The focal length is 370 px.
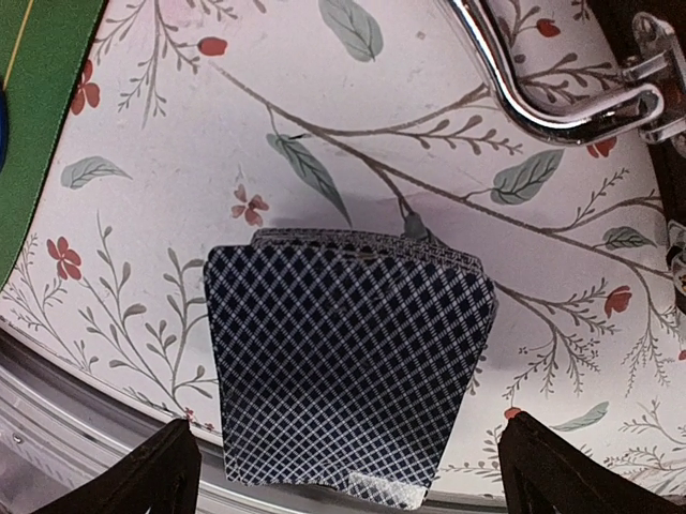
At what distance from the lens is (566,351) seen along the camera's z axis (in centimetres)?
10.7

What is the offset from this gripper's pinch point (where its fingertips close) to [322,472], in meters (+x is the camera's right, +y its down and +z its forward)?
(-0.009, 0.016, 0.007)

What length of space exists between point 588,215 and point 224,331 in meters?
0.103

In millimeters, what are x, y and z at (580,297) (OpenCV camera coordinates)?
(75, 13, 99)

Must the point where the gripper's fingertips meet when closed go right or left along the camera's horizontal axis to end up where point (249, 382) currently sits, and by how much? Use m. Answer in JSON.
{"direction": "left", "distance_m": 0.026}

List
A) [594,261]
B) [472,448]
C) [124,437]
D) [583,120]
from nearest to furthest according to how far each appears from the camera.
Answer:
[583,120] → [594,261] → [472,448] → [124,437]

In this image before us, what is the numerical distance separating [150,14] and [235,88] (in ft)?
0.118

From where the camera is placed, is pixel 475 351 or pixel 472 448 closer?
pixel 475 351

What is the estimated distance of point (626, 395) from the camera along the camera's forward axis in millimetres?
115

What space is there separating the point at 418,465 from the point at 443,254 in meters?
0.060

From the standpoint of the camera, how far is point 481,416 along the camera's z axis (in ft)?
0.394

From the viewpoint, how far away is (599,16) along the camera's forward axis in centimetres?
6.4

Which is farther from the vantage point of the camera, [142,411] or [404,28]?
[142,411]

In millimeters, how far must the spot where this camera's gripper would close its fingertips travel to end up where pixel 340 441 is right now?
3

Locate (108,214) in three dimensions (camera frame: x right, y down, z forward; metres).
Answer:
(-0.075, -0.013, 0.100)

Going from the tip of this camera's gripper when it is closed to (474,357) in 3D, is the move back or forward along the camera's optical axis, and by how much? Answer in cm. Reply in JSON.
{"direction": "back", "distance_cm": 1.8}

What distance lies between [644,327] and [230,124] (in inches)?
6.03

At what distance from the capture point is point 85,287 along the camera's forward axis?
11.2 cm

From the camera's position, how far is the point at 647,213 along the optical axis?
8.6cm

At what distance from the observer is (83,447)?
0.524ft

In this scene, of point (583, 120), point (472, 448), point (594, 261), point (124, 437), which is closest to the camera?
point (583, 120)

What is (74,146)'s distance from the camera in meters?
0.092

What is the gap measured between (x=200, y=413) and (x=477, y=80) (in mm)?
150

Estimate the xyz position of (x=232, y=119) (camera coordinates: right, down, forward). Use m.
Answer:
(-0.029, -0.035, 0.087)

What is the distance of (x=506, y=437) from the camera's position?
0.094 m

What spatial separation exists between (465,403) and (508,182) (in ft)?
0.255
